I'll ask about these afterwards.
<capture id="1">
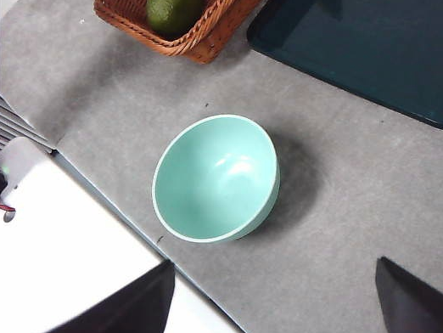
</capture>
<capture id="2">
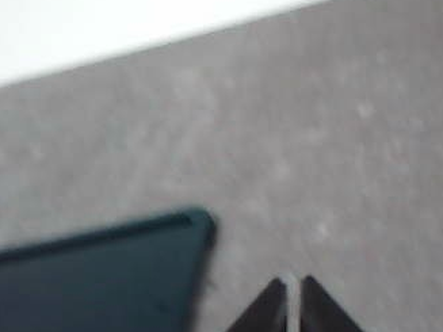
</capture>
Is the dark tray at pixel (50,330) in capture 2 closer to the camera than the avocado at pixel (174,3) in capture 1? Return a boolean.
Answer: True
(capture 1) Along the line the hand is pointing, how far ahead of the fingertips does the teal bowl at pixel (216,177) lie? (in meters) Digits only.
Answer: 0.260
